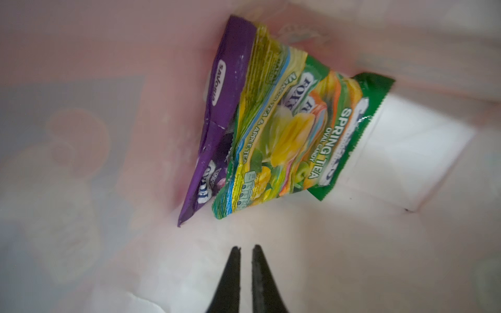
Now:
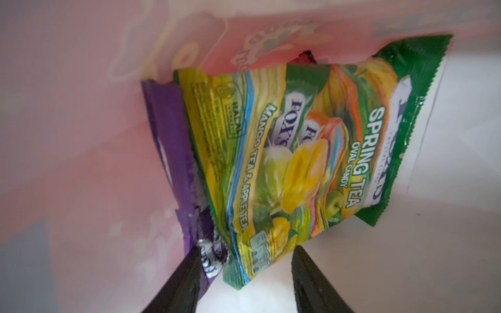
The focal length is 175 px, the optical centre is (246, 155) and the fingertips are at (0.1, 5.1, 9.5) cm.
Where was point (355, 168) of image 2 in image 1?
[322, 149]
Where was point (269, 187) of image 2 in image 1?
[270, 137]
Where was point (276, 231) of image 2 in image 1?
[261, 176]
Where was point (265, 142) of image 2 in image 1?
[279, 101]
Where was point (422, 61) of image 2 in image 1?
[376, 91]
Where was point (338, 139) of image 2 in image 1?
[320, 121]
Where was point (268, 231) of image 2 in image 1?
[257, 173]
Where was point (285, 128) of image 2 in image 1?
[294, 96]
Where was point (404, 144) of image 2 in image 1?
[353, 145]
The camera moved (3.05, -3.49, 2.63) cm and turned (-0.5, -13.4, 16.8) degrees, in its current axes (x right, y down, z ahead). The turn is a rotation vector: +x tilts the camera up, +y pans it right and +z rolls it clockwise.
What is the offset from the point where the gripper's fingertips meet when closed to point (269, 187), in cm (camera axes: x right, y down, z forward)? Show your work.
Match in image 1: (270, 137)
Lens distortion: small
Without the rotation = (270, 137) rotated by (0.5, 13.4, -16.8) degrees = (306, 122)
Parallax in y = 122 - 187 = -65 px
Pixels from centre = 122 - 155 = -33 px
Depth = (focal length * move down - pixels from centre * move ahead) / parallax = (175 * (-3.49) - (-33) * 2.63) / (-65) = (-610.75 - (-86.79)) / (-65) = -523.96 / (-65) = 8.1 cm
Right of the camera: about 1.0 cm
Down from the camera: about 1.3 cm
Offset = (right, down, depth) - fingertips = (1.0, 1.3, 8.1) - (0.1, 5.1, 9.5) = (0.9, -3.8, -1.4) cm
Between the fingers? no
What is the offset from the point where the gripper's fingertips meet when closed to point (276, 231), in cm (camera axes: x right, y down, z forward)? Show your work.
Match in image 1: (261, 176)
Lens distortion: small
Without the rotation = (261, 176) rotated by (0.5, 13.4, -16.8) degrees = (309, 164)
Parallax in y = 164 - 231 = -67 px
Pixels from centre = 164 - 155 = 9 px
Depth = (focal length * move down - pixels from centre * move ahead) / parallax = (175 * (-3.49) - 9 * 2.63) / (-67) = (-610.75 - 23.67) / (-67) = -634.42 / (-67) = 9.5 cm
Right of the camera: about 1.6 cm
Down from the camera: about 3.8 cm
Offset = (right, down, depth) - fingertips = (1.6, 3.8, 9.5) - (0.1, 5.1, 9.5) = (1.5, -1.3, 0.0) cm
Between the fingers? maybe
